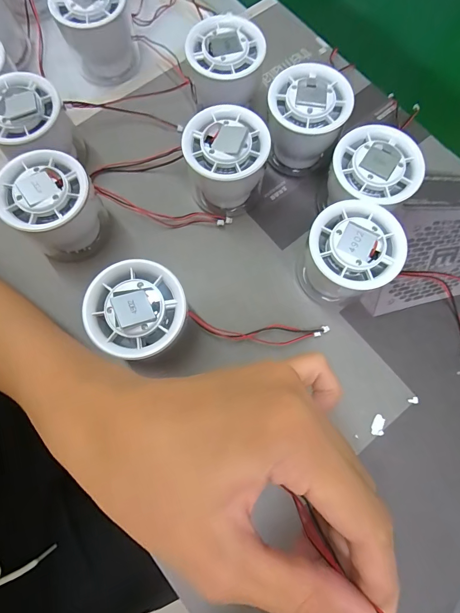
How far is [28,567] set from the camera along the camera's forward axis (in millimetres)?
327

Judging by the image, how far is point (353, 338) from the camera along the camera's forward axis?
9.41 inches

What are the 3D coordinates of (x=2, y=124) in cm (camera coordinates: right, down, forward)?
(-15.1, -12.1, 22.1)

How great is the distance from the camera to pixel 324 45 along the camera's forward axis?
0.308 meters

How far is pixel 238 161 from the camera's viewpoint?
0.713 feet

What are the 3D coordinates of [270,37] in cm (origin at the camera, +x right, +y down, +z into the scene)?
(3.9, -26.3, 32.5)

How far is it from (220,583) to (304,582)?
0.028m

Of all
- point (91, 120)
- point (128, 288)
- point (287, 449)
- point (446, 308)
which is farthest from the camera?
point (91, 120)

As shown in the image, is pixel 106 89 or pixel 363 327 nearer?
pixel 363 327

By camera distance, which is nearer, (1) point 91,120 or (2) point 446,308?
(2) point 446,308

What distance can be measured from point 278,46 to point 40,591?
1.914 ft

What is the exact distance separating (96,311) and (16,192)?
94mm

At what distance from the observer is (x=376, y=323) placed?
242 millimetres

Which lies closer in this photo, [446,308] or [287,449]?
[287,449]

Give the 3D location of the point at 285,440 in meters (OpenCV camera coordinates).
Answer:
(0.017, 0.040, 0.099)

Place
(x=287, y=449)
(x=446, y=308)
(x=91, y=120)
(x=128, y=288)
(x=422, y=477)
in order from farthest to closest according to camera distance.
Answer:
(x=91, y=120) → (x=446, y=308) → (x=422, y=477) → (x=128, y=288) → (x=287, y=449)

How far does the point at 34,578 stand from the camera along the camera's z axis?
1.071 feet

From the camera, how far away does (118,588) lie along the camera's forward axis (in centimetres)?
34.0

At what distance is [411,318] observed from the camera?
24.3 centimetres

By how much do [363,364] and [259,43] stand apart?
24.2 cm

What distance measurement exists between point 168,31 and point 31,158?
0.702 ft

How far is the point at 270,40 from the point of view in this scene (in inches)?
12.94

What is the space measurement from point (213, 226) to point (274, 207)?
5.2 centimetres
